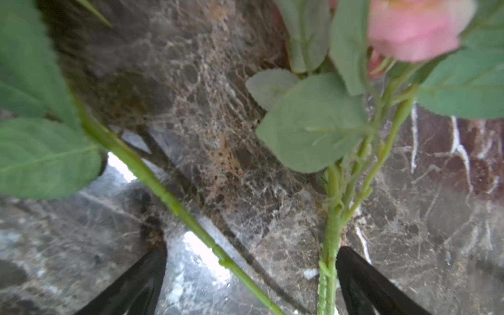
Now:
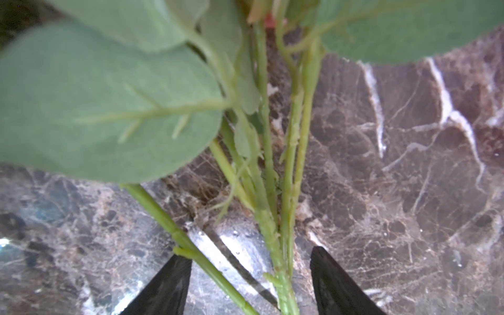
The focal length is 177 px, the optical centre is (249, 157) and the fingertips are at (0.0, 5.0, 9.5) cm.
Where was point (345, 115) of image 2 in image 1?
[395, 139]
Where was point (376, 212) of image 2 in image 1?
[402, 215]
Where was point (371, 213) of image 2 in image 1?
[399, 216]
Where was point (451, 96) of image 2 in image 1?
[459, 134]
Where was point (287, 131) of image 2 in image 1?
[358, 148]
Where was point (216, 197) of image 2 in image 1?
[299, 192]
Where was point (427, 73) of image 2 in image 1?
[447, 116]
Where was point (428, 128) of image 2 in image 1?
[443, 155]
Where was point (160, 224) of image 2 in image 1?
[254, 210]
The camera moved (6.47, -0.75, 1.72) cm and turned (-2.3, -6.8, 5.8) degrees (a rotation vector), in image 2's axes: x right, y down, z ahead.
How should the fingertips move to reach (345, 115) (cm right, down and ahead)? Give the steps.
Same point in image 1: (395, 139)
Lens distortion: small
Corrected for the turn = (395, 139) rotated by (2.3, 6.8, -5.8) degrees = (432, 112)
Shift in x = 432 - 345 = 87 px
Pixels from centre = 432 - 249 = 183 px
Depth = (focal length * move right - pixels from centre * move ahead) / shift = (177 * 6.47 - 183 * 1.72) / 87 = (1145.19 - 314.76) / 87 = 830.43 / 87 = 9.5 cm
Right of the camera ≈ 5.1 cm
Down from the camera ≈ -2.1 cm
From the fingertips = (right, down, depth) - fingertips = (5.1, -2.1, 9.5) - (0.0, 5.0, 9.5) = (5.1, -7.1, 0.0) cm
If I closed now, would that point be between the fingertips? no
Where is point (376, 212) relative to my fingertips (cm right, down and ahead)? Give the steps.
Same point in image 1: (402, 215)
Lens distortion: small
Corrected for the turn = (402, 215) rotated by (2.3, 6.8, -5.8) degrees = (447, 195)
Shift in x = 447 - 376 = 71 px
Pixels from centre = 447 - 249 = 198 px
Depth = (focal length * move right - pixels from centre * move ahead) / shift = (177 * 6.47 - 198 * 1.72) / 71 = (1145.19 - 340.56) / 71 = 804.63 / 71 = 11.3 cm
Right of the camera ≈ 8.1 cm
Down from the camera ≈ 3.3 cm
From the fingertips = (right, down, depth) - fingertips = (8.1, 3.3, 11.3) - (0.0, 5.0, 9.5) = (8.1, -1.7, 1.8) cm
If I closed now, would that point be between the fingertips? no
